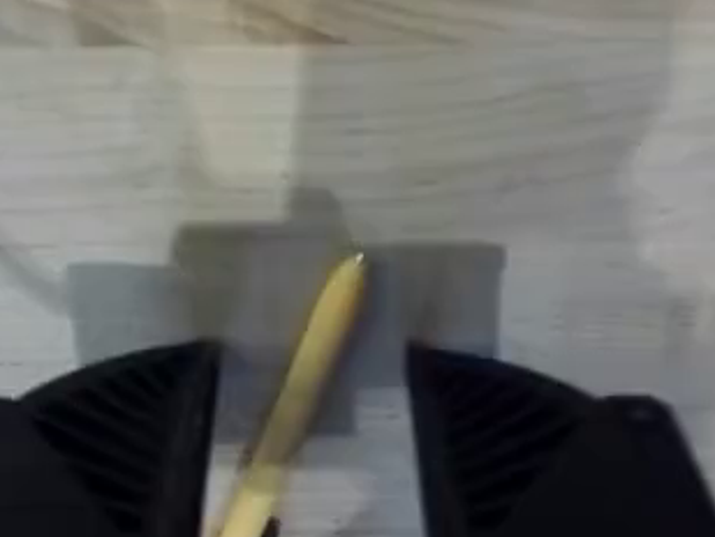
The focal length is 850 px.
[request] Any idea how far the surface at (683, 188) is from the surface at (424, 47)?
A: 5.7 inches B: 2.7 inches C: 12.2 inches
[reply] B: 2.7 inches
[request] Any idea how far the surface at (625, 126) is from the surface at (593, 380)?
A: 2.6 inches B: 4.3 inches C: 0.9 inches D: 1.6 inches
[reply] A: 2.6 inches
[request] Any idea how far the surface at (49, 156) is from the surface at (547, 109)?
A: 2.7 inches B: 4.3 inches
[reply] B: 4.3 inches
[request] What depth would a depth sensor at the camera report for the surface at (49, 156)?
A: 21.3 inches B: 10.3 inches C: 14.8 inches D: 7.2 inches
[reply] D: 7.2 inches
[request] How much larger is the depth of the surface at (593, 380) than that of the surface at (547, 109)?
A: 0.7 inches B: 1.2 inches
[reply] B: 1.2 inches
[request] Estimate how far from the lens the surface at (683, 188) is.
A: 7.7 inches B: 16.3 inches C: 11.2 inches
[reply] A: 7.7 inches
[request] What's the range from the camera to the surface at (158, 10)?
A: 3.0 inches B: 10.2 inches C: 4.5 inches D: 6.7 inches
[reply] D: 6.7 inches
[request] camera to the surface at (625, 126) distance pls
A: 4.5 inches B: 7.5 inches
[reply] B: 7.5 inches
